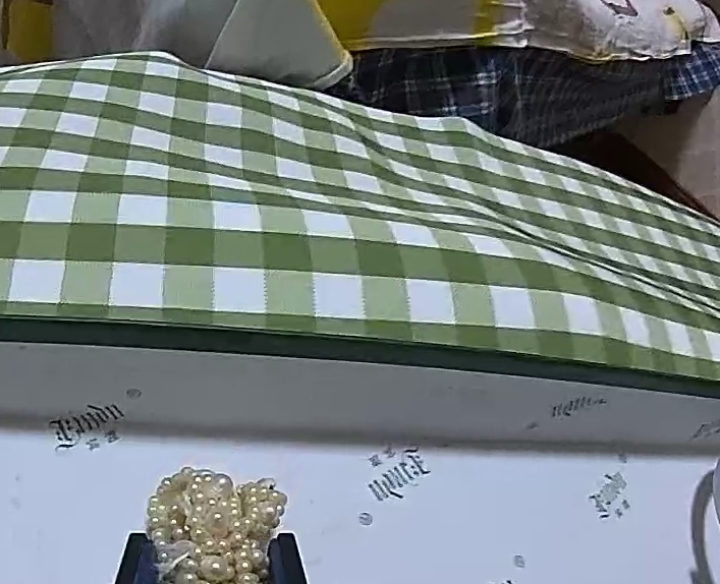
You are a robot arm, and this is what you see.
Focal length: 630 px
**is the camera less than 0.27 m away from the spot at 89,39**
no

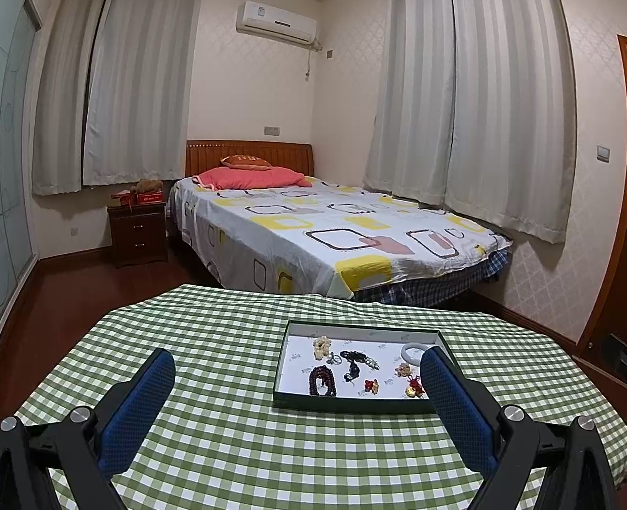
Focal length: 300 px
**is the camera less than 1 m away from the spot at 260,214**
no

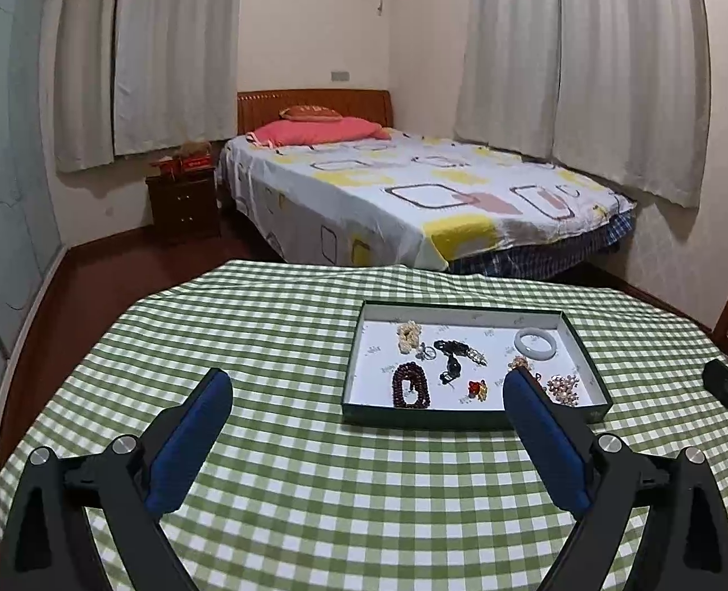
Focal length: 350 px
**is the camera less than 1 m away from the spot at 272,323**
yes

